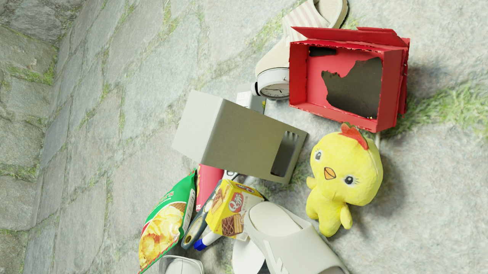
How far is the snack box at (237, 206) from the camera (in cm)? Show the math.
Edges: (245, 185), (223, 236)
Real size ≈ 11.9 cm
Apparent size = √((245 − 223)² + (236 − 185)²) = 56 px
Focal length ≈ 350 px
Depth = focal length × real size / apparent size = 350 × 11.9 / 56 = 74.4 cm
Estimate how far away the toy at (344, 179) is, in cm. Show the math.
Edges: (344, 123), (344, 229)
Real size ≈ 17.8 cm
Apparent size = 229 − 123 = 106 px
Depth = focal length × real size / apparent size = 350 × 17.8 / 106 = 58.8 cm
